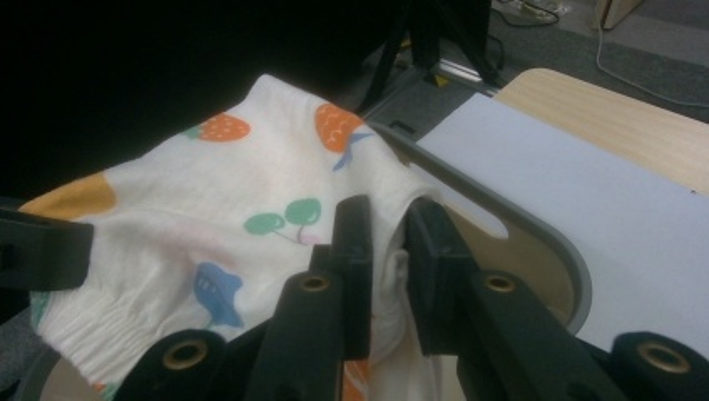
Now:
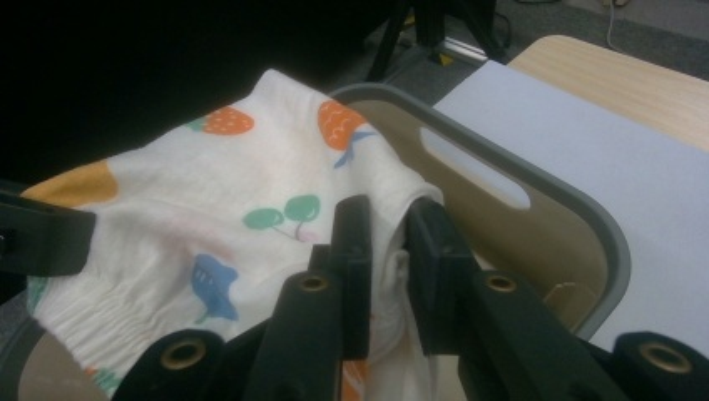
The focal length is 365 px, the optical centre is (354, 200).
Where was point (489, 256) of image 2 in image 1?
hidden
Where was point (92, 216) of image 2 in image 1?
moved
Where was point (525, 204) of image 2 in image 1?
[504, 234]
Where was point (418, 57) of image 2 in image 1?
[415, 78]
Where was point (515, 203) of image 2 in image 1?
[495, 232]
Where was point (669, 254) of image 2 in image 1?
[640, 279]
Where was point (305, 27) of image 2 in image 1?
[304, 51]
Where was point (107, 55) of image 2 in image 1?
[114, 80]
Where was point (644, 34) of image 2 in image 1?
[632, 56]
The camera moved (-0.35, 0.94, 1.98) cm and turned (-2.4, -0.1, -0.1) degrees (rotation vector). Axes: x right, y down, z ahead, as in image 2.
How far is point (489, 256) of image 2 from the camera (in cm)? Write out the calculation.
Same point in image 1: hidden, so can't triangulate
Depth by eye ≈ 24.2 cm
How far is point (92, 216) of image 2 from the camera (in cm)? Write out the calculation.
Same point in image 1: it moved, so can't triangulate
Depth by eye ≈ 11.0 cm
